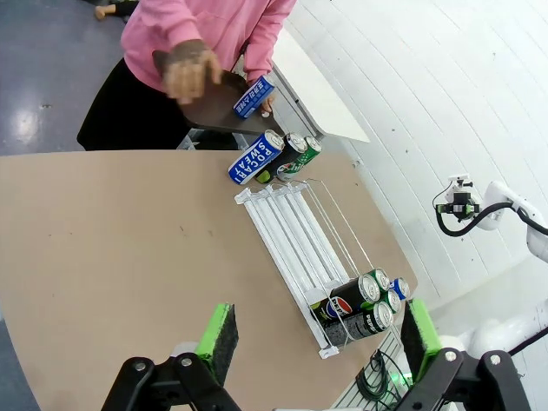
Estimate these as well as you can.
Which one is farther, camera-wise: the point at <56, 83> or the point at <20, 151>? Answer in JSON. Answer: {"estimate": "point at <56, 83>"}
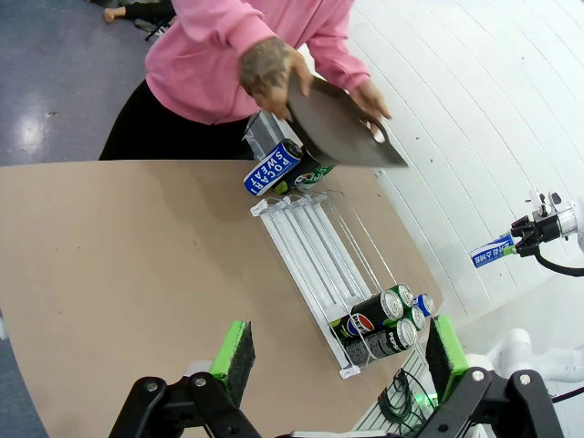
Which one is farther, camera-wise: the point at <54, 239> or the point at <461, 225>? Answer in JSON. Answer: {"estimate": "point at <461, 225>"}
